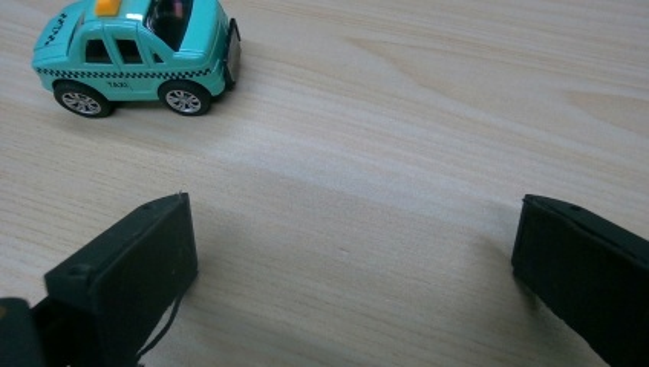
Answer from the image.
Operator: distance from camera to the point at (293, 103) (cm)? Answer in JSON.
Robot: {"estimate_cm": 12.7}
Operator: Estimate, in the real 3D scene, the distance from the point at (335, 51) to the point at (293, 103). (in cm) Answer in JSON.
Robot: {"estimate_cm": 3.3}
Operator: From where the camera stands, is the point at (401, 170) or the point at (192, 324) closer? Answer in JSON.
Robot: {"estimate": "point at (192, 324)"}
